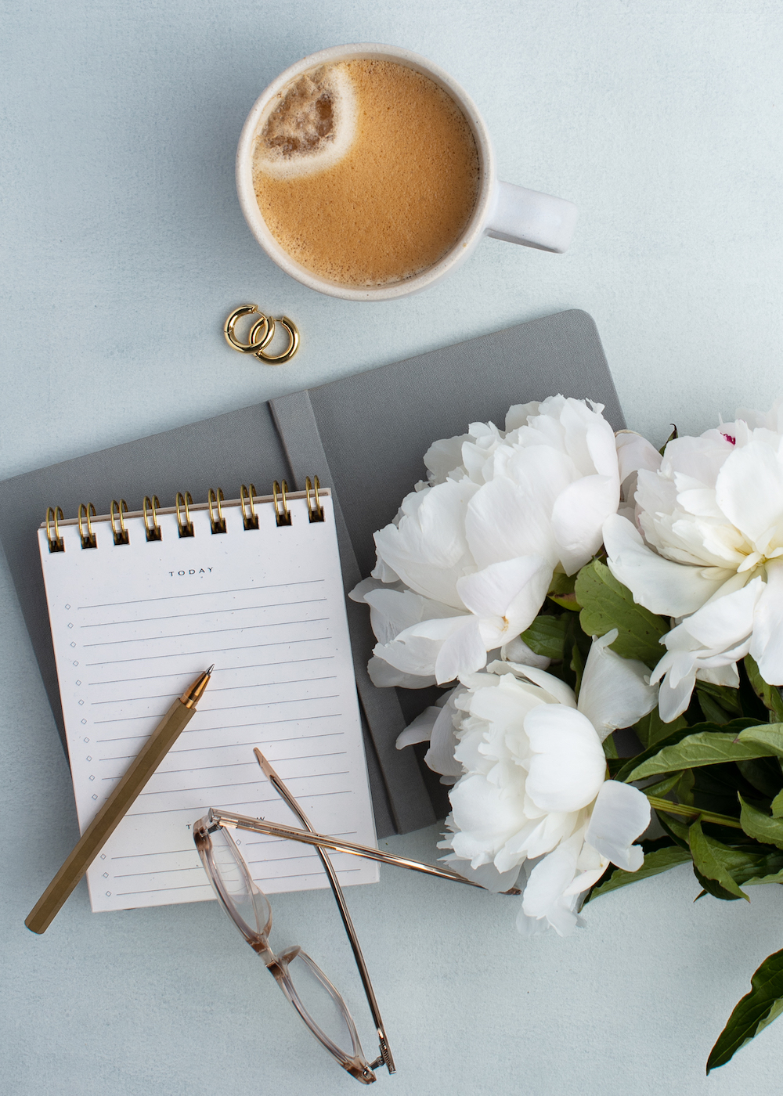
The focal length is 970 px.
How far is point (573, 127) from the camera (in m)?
0.414
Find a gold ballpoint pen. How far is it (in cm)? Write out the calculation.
Location: (117, 805)
Edge pixels: (30, 929), (213, 665)
Span in the image = √((213 - 30)² + (929 - 665)²) = 321 px
True span ≈ 13.0 cm
Distance from the camera = focal length × true span / span in the image = 970 × 13.0 / 321 = 39.3 cm
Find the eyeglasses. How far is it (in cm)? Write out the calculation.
Location: (295, 959)
Edge pixels: (256, 748), (374, 1077)
Span in the image = √((374 - 256)² + (1077 - 748)²) = 350 px
True span ≈ 13.9 cm
Distance from the camera = focal length × true span / span in the image = 970 × 13.9 / 350 = 38.5 cm
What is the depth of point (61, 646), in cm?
40.0
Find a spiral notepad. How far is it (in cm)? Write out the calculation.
Location: (252, 692)
Edge pixels: (180, 495), (265, 889)
Span in the image = √((265 - 180)² + (889 - 495)²) = 403 px
True span ≈ 16.6 cm
Distance from the camera = focal length × true span / span in the image = 970 × 16.6 / 403 = 40.0 cm
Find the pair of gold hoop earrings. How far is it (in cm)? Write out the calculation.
Location: (261, 334)
Edge pixels: (225, 322), (297, 348)
Span in the image = √((297 - 225)² + (348 - 322)²) = 77 px
True span ≈ 3.2 cm
Distance from the camera = focal length × true span / span in the image = 970 × 3.2 / 77 = 40.3 cm
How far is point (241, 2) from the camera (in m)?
0.406
